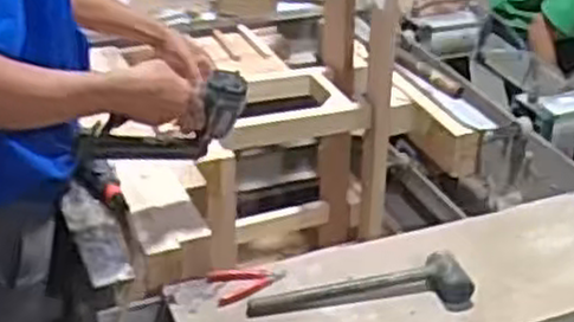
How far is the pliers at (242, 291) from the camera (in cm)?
132.7
